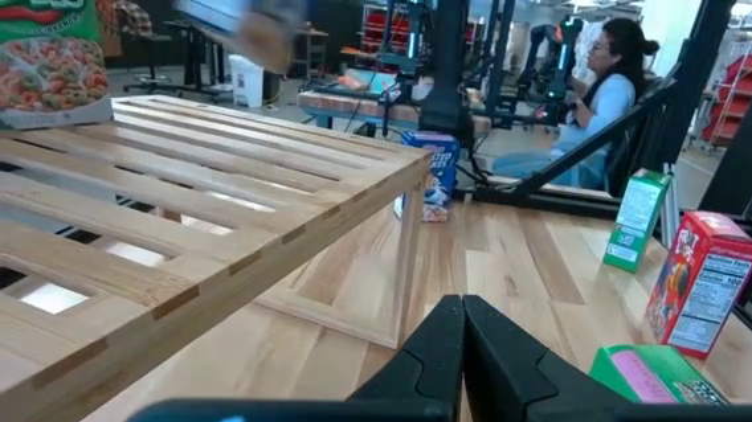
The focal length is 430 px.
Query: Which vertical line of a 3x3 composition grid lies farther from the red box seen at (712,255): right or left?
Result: left
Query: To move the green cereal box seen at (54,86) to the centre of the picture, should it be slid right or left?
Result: right
